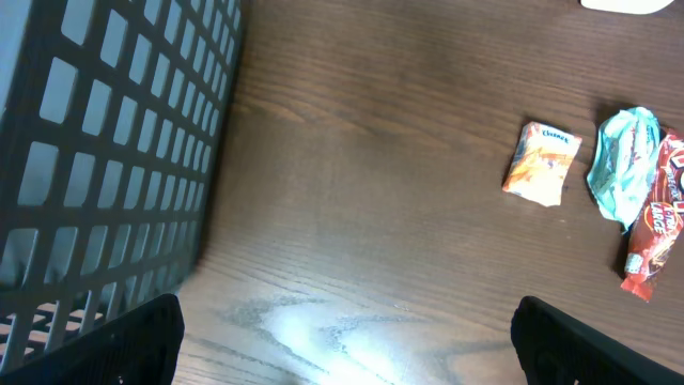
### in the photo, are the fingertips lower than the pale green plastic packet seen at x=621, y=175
Yes.

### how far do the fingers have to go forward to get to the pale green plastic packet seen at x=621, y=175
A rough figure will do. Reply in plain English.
Looking down the gripper's axis, the fingertips are behind the pale green plastic packet seen at x=621, y=175 by 23 cm.

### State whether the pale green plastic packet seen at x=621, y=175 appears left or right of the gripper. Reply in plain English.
The pale green plastic packet seen at x=621, y=175 lies to the gripper's right.

